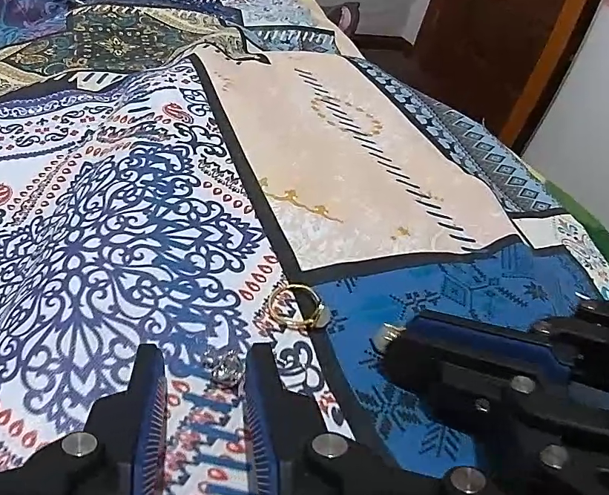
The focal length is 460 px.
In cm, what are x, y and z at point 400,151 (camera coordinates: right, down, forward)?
(6.5, -6.2, 29.1)

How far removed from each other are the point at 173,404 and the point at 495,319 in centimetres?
12.9

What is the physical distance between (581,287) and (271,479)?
0.24 meters

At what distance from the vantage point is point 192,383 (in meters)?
0.13

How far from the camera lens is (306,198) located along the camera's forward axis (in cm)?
20.0

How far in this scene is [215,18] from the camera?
1.455 feet

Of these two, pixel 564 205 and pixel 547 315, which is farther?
pixel 564 205

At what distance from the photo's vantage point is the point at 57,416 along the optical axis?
0.11 meters

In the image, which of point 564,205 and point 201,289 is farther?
point 564,205

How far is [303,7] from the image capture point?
607 millimetres

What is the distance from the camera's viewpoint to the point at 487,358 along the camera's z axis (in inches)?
4.75

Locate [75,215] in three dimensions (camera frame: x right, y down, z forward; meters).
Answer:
(-0.089, -0.013, 0.162)

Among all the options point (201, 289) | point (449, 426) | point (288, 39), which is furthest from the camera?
point (288, 39)

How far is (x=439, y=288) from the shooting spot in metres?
0.18

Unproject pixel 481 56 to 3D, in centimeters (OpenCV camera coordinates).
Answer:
(76.9, -76.6, 167.9)

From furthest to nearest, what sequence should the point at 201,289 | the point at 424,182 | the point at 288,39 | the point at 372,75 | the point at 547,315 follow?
the point at 288,39, the point at 372,75, the point at 424,182, the point at 547,315, the point at 201,289

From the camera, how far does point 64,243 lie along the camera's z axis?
0.15m

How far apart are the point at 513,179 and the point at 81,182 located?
29.3 cm

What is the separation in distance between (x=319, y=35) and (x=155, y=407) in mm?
551

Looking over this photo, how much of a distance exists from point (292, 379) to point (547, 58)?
1.21 m

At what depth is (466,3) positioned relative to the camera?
169.7cm

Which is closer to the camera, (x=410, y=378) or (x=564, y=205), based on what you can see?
(x=410, y=378)

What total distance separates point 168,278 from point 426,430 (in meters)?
0.10
